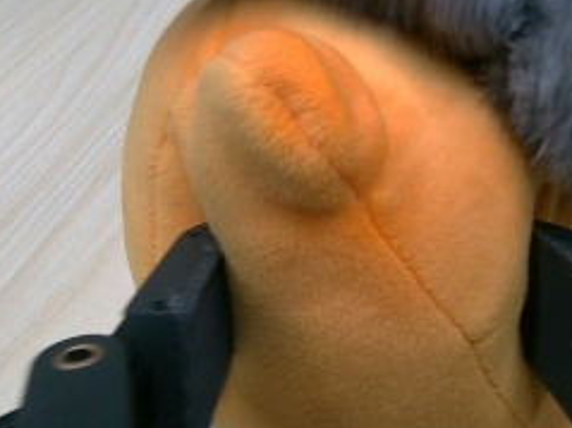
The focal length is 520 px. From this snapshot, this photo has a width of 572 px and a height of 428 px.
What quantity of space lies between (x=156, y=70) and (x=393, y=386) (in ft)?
0.225

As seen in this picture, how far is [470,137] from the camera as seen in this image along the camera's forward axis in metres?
0.076

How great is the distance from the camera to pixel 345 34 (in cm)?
8.2

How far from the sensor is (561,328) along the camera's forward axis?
76 mm

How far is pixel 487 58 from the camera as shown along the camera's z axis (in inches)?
3.14

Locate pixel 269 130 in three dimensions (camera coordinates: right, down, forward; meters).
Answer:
(-0.002, -0.011, 0.072)

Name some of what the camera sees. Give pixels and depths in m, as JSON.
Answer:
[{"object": "rounded orange plush toy", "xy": [362, 283], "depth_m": 0.075}]

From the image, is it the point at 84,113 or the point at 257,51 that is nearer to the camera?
the point at 257,51

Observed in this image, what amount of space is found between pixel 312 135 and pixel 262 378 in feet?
0.137

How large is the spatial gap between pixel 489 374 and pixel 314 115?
4.8 cm

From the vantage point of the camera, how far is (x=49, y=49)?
0.334 meters

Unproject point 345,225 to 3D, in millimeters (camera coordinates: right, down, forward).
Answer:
(9, 2, 74)

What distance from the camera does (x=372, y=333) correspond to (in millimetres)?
76

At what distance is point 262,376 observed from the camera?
0.283 feet

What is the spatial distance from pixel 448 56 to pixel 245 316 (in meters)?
0.053

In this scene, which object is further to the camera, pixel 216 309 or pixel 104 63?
pixel 104 63

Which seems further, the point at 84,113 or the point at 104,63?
the point at 104,63

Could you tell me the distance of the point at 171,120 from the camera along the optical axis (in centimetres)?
9.1
